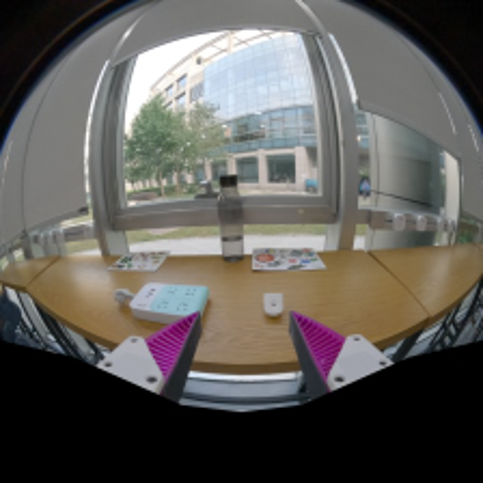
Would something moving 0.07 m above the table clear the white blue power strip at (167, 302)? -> yes
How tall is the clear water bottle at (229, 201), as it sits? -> about 0.239 m
